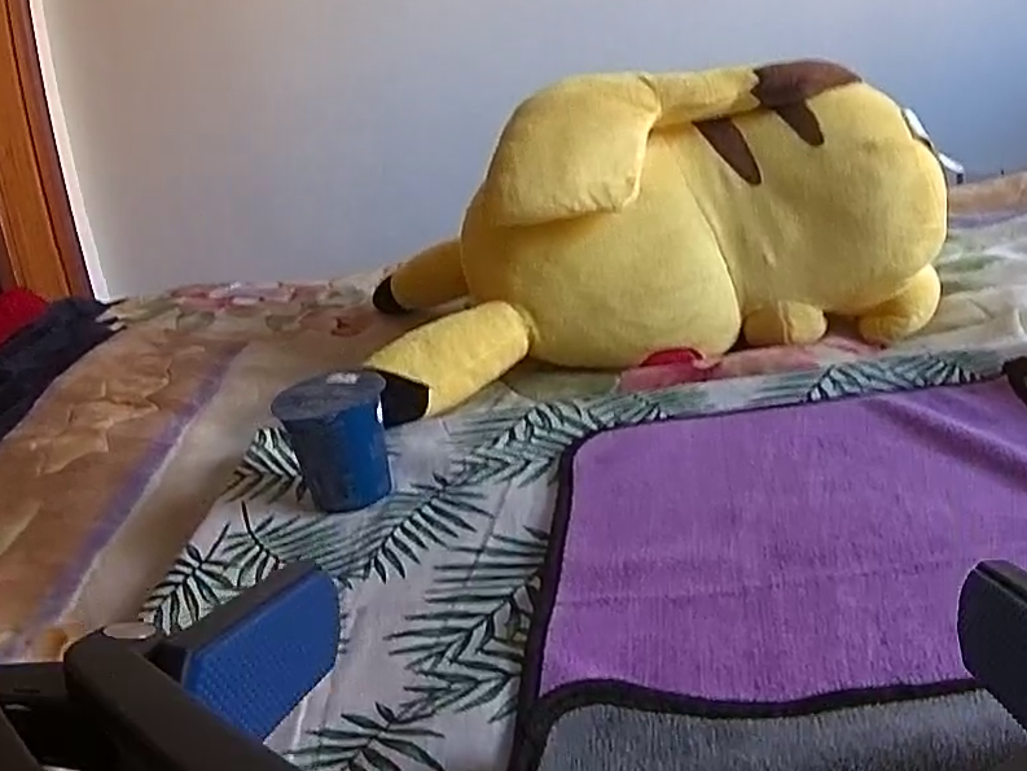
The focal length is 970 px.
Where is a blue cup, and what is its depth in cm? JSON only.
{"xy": [334, 439], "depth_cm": 51.8}
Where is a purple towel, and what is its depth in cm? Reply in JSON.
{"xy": [817, 535], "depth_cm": 45.3}
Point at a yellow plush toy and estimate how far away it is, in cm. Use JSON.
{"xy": [710, 227], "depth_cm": 72.4}
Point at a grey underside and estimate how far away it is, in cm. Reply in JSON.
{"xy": [750, 759], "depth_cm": 30.6}
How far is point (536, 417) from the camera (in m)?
0.628
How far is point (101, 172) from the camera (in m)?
1.720
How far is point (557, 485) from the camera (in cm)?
53.5
